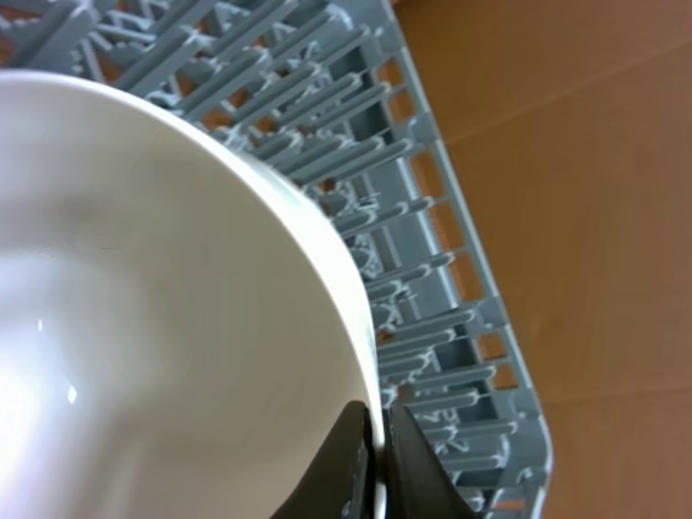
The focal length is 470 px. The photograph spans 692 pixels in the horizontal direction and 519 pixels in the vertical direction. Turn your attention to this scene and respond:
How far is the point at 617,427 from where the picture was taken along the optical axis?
0.541m

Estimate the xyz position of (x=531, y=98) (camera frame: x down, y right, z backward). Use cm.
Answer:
(-19.5, 22.5, -55.0)

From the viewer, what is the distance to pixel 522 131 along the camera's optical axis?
22.03 inches

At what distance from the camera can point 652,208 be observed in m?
0.495

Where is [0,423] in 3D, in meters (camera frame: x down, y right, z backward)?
(0.043, -0.090, -0.127)

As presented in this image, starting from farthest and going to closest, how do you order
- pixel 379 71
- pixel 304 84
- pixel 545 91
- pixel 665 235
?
pixel 545 91 → pixel 665 235 → pixel 379 71 → pixel 304 84

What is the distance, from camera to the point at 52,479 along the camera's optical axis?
131 millimetres

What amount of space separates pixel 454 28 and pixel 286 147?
359mm

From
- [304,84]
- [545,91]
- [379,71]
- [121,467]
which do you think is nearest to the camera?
[121,467]

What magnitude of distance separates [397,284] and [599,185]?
27.8 centimetres

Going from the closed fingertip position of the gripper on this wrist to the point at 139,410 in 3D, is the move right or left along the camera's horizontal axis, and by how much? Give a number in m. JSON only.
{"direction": "left", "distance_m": 0.067}

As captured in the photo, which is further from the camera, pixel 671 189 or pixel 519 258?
pixel 519 258

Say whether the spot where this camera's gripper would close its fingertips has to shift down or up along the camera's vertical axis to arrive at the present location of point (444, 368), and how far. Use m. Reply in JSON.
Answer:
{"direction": "down", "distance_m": 0.073}

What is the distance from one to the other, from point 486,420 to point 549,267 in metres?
0.218

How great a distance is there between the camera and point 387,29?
0.439 meters

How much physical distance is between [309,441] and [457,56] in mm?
573

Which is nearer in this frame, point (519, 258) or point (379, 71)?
point (379, 71)

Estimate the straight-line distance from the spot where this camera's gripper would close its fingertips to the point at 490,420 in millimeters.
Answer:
390

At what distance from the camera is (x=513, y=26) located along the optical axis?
21.60 inches

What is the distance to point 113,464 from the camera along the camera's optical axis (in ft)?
0.451

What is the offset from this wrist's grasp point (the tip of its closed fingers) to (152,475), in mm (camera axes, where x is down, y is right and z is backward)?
(28, -61, -43)

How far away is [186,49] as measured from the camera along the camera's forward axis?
0.250 meters

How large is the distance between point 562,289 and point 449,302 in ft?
0.659

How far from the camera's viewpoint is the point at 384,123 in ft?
1.482

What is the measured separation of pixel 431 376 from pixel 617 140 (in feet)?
1.125

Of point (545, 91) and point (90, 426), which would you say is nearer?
point (90, 426)

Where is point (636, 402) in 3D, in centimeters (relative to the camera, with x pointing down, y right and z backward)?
(16.9, 34.2, -52.7)
